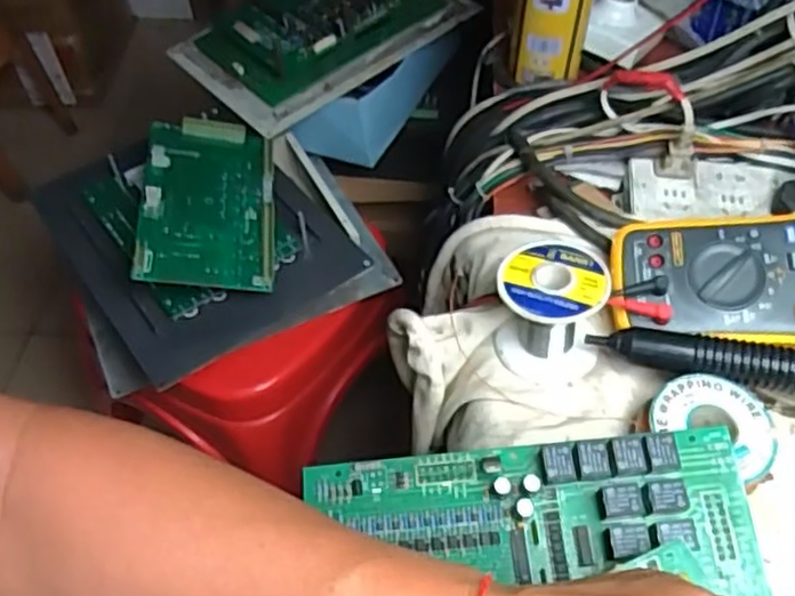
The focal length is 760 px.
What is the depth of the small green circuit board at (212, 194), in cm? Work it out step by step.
Edges: (202, 118), (202, 287)
Physical size ~ 15.8 cm
Size in pixels = 287 - 118 = 169 px
Depth = focal length * physical size / size in pixels = 760 * 15.8 / 169 = 71.1 cm
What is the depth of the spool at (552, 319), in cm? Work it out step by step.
Edges: (552, 240), (552, 383)
Physical size ~ 8.8 cm
Size in pixels = 383 - 240 = 143 px
Depth = focal length * physical size / size in pixels = 760 * 8.8 / 143 = 46.8 cm
